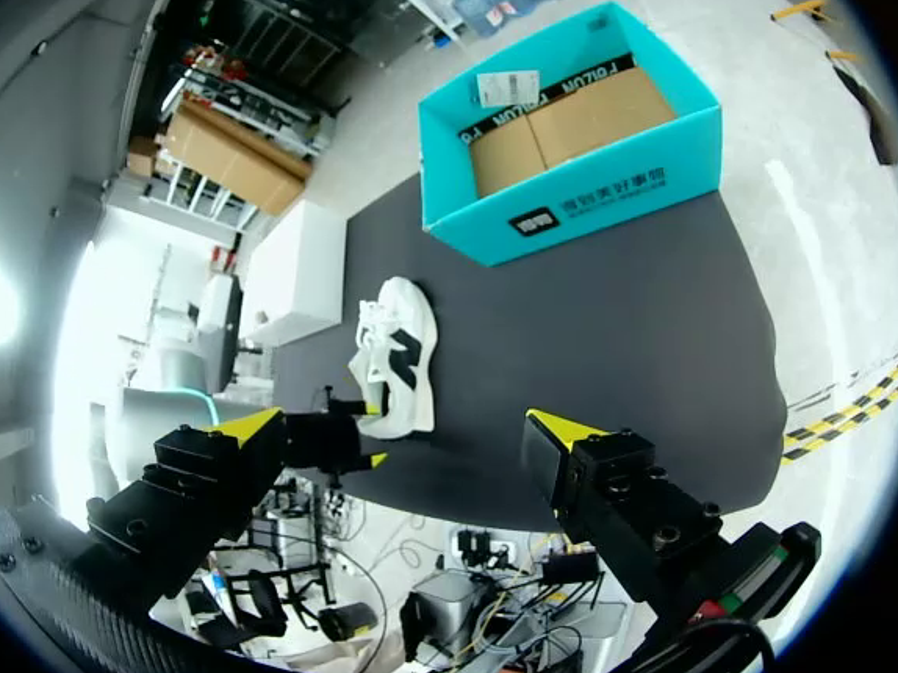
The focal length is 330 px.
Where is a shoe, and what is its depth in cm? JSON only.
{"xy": [396, 329], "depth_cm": 54.5}
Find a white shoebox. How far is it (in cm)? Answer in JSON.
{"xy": [291, 301], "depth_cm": 70.3}
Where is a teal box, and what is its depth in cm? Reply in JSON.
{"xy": [664, 165], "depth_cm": 26.3}
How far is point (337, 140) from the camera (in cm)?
314.6
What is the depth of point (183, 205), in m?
4.204
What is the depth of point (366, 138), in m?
2.676
